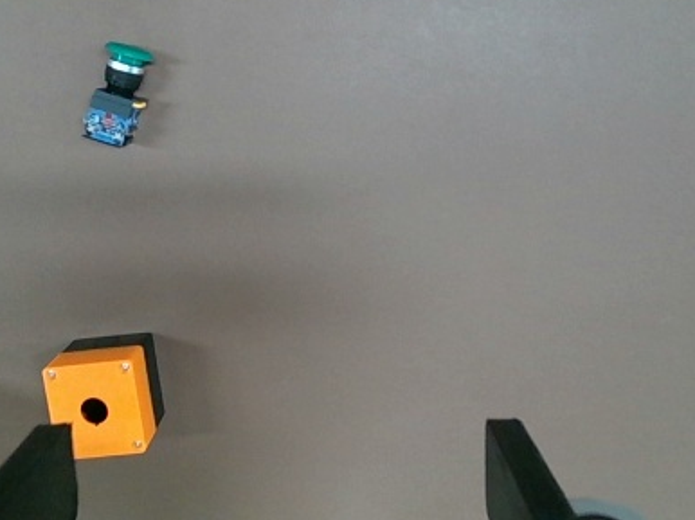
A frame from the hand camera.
Could a parallel gripper set to 3.9 cm close around the orange box? Reply YES or NO. NO.
